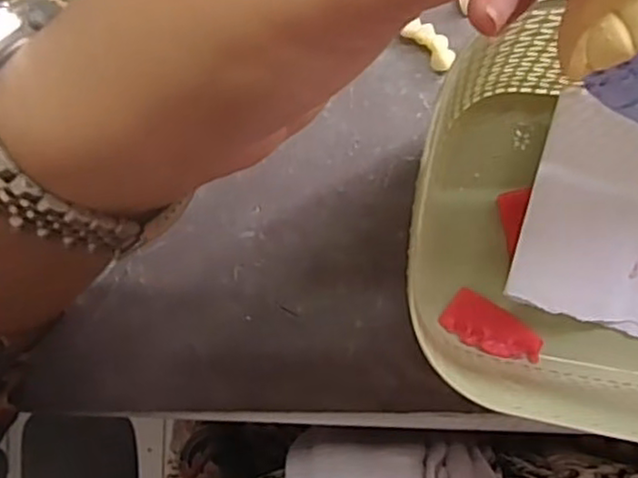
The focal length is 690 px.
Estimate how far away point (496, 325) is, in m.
0.265
